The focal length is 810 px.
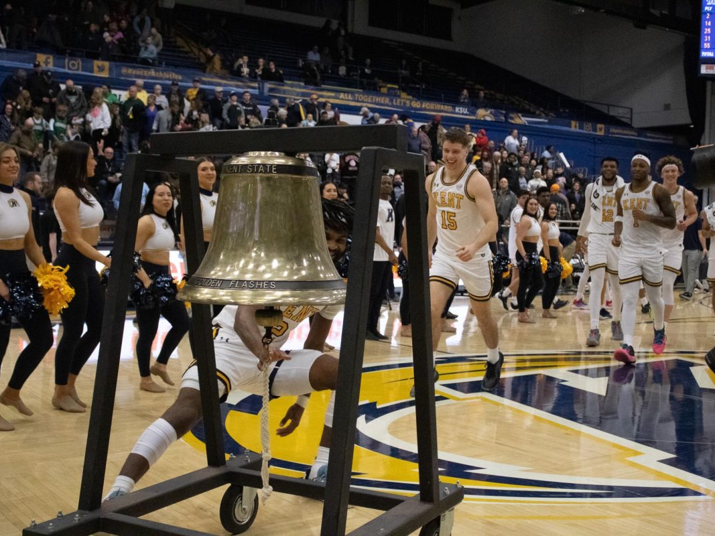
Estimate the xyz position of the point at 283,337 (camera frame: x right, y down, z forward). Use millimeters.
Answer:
(-341, 321, 3763)

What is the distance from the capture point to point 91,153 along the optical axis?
578cm

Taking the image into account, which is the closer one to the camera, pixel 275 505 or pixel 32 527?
pixel 32 527

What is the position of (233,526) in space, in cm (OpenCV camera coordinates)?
(-55, 114, 360)

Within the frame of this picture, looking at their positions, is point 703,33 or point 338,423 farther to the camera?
point 703,33

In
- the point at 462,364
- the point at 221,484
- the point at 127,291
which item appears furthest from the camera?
the point at 462,364

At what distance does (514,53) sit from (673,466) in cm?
3099

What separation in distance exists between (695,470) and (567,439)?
0.87m

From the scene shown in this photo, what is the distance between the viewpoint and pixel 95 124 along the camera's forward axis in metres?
15.4

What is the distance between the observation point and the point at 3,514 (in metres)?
3.73

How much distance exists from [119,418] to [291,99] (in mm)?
14960

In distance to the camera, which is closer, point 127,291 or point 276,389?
point 127,291

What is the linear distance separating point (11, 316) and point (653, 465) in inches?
159

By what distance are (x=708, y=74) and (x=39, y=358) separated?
59.5 ft

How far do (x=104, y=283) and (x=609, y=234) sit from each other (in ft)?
18.4

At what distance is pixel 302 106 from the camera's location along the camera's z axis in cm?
1852

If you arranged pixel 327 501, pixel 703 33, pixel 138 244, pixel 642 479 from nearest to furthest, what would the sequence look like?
pixel 327 501 < pixel 642 479 < pixel 138 244 < pixel 703 33

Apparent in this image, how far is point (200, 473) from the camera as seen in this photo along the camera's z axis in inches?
141

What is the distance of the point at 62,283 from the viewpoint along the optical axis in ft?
18.0

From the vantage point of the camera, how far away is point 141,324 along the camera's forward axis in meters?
6.38

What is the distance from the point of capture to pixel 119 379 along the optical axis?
6919mm

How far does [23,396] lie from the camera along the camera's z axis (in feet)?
20.8

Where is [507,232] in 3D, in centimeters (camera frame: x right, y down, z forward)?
(319, -75, 1719)
